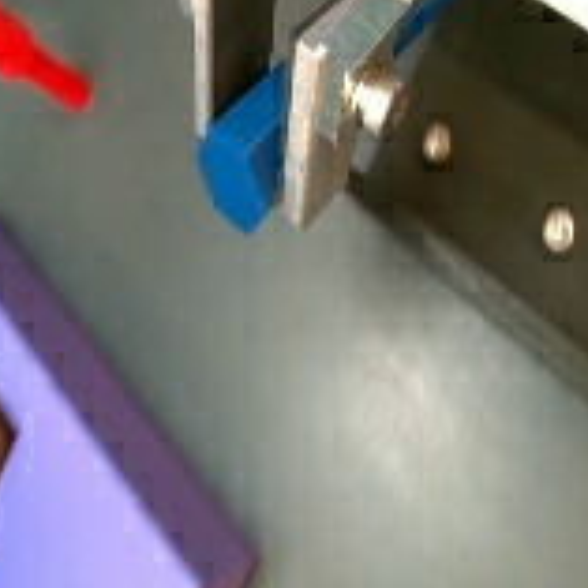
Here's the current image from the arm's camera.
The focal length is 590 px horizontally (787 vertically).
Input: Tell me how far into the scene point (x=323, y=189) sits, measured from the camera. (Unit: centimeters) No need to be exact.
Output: 14
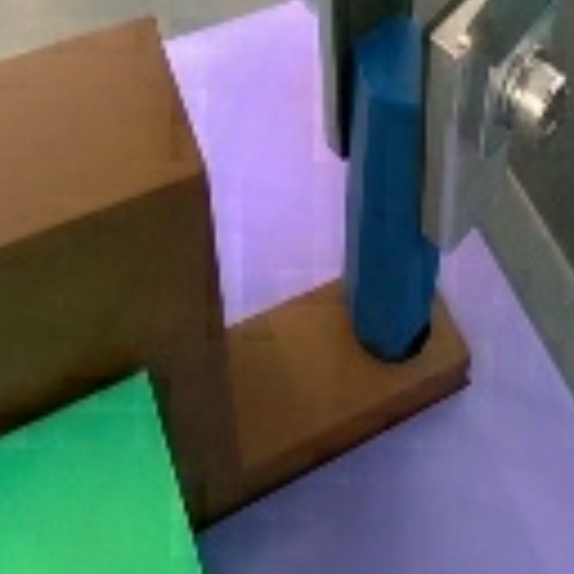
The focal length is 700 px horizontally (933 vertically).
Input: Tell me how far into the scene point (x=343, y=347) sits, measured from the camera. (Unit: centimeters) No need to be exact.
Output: 17
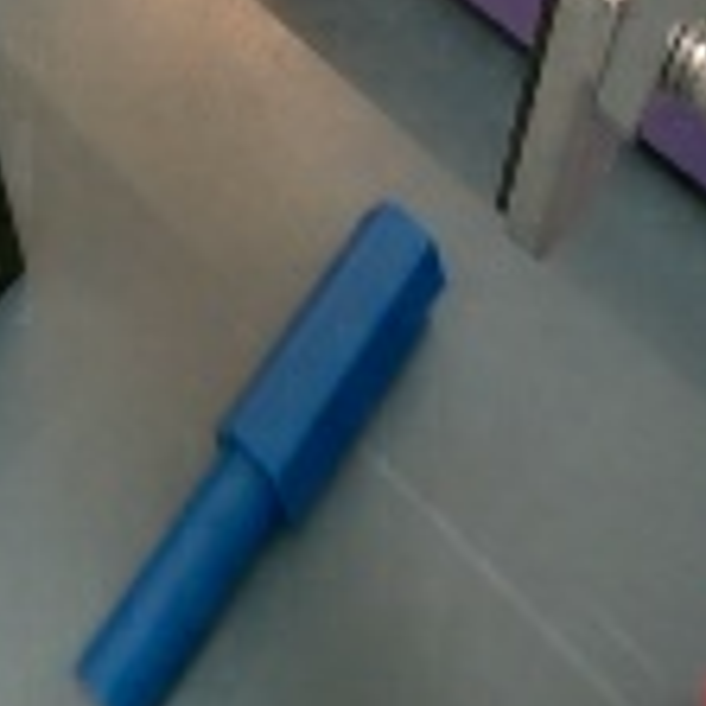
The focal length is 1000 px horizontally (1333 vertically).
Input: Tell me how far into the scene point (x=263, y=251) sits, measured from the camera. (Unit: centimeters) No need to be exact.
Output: 24
